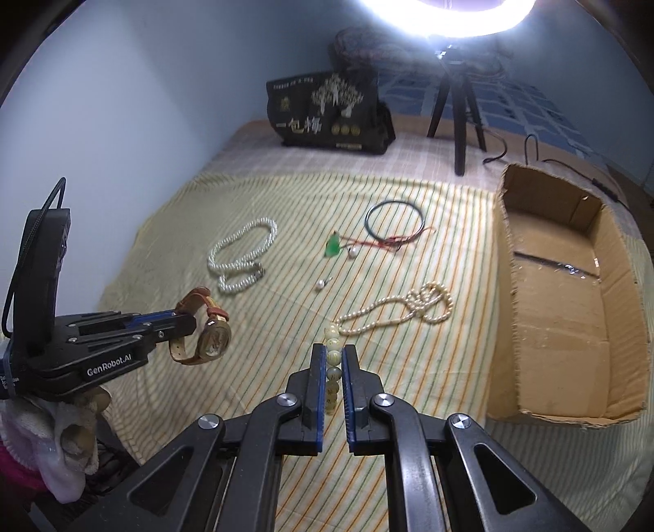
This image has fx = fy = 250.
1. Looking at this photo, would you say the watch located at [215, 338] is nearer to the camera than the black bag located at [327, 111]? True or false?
true
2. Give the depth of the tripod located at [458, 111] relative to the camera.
around 10.4 inches
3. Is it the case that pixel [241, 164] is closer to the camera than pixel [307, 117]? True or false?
false
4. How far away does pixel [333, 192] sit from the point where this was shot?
around 13.2 inches
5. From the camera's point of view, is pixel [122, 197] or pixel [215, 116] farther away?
pixel [215, 116]
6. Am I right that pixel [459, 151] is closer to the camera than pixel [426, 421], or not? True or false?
false
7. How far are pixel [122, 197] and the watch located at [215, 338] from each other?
around 17.4 inches
